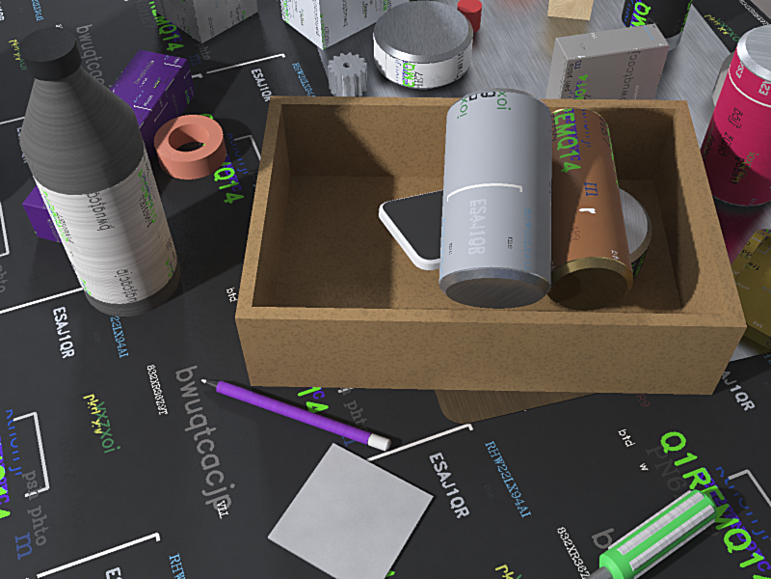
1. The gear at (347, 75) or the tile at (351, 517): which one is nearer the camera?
The tile is nearer the lens.
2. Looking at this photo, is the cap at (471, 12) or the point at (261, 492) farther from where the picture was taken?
The more distant is the cap at (471, 12).
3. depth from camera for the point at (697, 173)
I'd estimate 609 millimetres.
